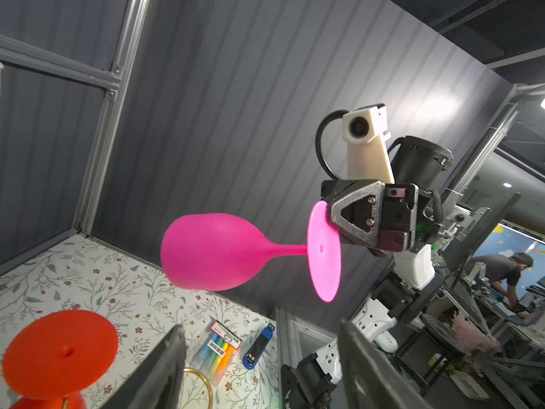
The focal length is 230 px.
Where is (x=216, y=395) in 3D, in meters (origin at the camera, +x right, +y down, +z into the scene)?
(-0.126, 0.402, 0.508)

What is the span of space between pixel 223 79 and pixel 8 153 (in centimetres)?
50.0

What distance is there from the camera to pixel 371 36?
0.618 meters

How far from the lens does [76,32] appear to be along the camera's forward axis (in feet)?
1.532

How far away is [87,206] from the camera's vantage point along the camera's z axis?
2.368ft

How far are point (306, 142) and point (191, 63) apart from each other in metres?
0.385

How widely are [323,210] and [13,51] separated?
568mm

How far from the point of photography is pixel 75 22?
458 millimetres

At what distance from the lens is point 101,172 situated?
0.700 metres

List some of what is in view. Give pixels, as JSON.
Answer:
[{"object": "pink wine glass", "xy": [214, 251]}]

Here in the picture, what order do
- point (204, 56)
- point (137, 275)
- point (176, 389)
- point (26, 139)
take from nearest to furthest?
point (176, 389) < point (26, 139) < point (204, 56) < point (137, 275)

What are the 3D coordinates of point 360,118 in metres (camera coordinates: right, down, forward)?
(0.093, -0.085, 0.247)

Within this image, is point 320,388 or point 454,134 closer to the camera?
point 320,388

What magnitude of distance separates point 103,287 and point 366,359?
0.719 metres

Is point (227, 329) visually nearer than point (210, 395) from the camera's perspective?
No

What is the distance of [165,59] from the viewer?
624mm

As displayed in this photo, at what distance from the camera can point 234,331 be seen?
26.65 inches

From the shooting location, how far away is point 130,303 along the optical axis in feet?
1.930
